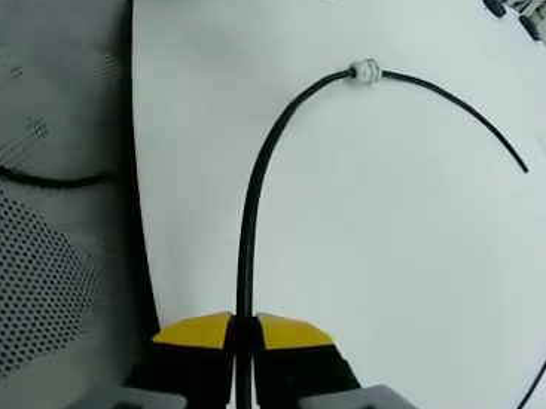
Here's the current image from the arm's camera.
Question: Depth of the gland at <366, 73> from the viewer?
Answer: 25.6 centimetres.

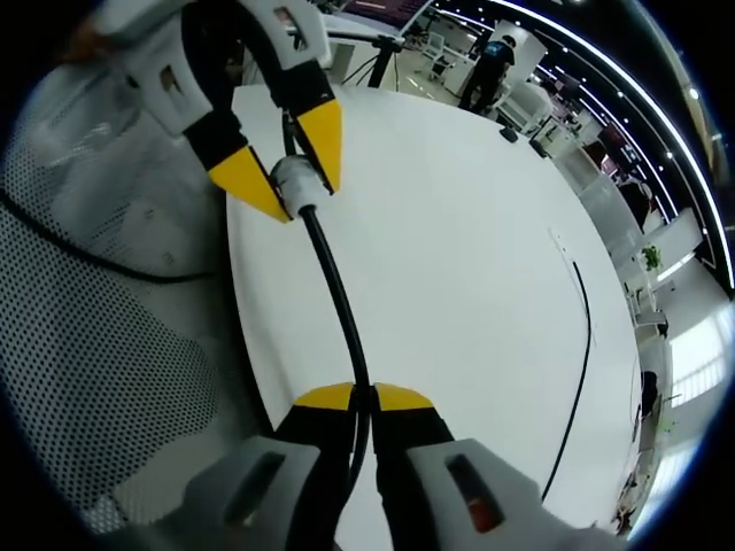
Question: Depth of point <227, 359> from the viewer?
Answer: 16.0 centimetres.

